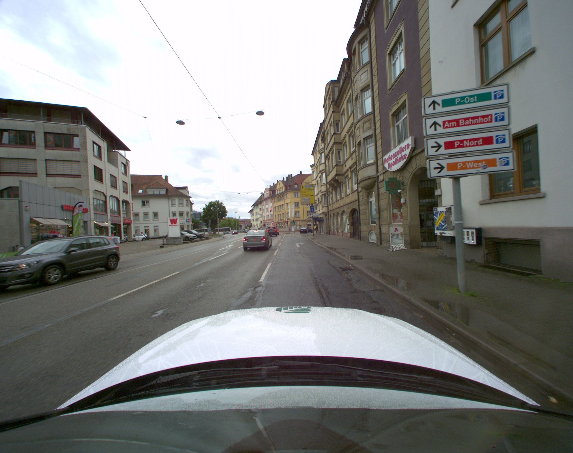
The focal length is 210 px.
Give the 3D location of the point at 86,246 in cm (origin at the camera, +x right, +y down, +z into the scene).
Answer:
(-852, 87, 897)

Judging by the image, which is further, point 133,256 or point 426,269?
point 133,256

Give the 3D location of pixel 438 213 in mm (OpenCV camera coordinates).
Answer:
(5311, -414, 7697)

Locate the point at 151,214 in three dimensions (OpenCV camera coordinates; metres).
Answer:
(-35.82, -2.71, 55.34)

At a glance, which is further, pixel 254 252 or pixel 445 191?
pixel 254 252

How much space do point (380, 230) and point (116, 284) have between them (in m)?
13.1

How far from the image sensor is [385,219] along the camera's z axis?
42.5 feet

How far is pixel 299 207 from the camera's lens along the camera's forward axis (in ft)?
237

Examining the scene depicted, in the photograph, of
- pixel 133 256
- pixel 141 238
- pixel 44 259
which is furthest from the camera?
pixel 141 238

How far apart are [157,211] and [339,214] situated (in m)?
50.9

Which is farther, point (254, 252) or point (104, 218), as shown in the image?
point (104, 218)

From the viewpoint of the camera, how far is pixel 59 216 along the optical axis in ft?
65.4

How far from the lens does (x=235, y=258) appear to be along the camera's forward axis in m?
10.9

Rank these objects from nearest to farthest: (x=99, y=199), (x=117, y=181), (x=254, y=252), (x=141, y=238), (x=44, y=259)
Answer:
1. (x=44, y=259)
2. (x=254, y=252)
3. (x=99, y=199)
4. (x=117, y=181)
5. (x=141, y=238)

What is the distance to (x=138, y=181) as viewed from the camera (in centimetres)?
5799

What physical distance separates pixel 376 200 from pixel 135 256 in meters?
17.8

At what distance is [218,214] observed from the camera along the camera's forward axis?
66.7 meters

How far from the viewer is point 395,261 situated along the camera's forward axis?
821 cm

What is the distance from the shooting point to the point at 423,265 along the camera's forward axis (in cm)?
698

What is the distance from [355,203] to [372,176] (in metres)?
4.99

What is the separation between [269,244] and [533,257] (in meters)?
12.4

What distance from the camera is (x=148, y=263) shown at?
37.2ft

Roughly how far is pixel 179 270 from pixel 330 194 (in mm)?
25538
